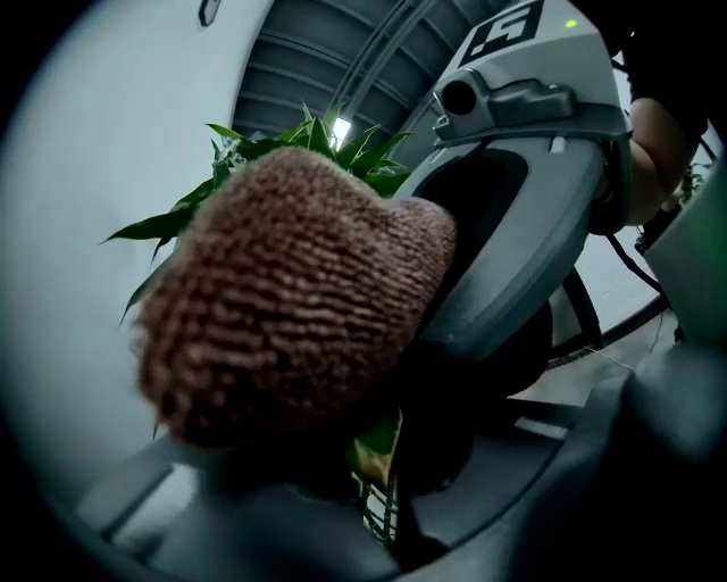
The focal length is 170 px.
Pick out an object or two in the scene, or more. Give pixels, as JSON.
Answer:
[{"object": "brown knitted cloth", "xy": [284, 297]}]

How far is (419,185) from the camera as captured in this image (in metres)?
0.099

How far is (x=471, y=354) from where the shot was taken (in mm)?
46

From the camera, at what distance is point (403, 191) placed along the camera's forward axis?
4.27 inches

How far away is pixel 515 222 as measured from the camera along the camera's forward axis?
45 millimetres

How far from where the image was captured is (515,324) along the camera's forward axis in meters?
0.041

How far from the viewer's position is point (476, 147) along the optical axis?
7.4 cm

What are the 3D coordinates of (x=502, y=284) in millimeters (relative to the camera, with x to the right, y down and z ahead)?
(40, -1, 41)

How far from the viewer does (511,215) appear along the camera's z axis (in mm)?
47

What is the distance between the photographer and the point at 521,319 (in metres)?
0.040

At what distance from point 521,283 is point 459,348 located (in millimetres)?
26

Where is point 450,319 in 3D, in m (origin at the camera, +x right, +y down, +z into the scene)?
(0.027, 0.010, 0.049)
